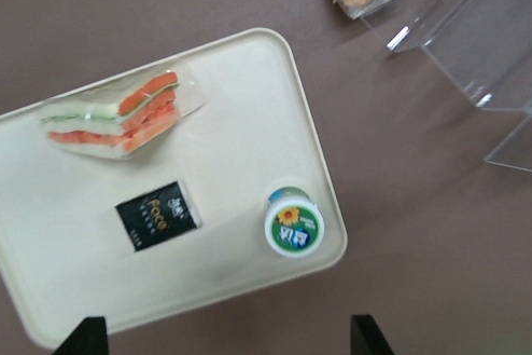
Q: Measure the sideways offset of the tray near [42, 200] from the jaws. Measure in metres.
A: 0.232 metres left
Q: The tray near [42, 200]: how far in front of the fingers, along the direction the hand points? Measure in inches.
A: 11.9 inches
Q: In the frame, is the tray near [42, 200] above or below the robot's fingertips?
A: above
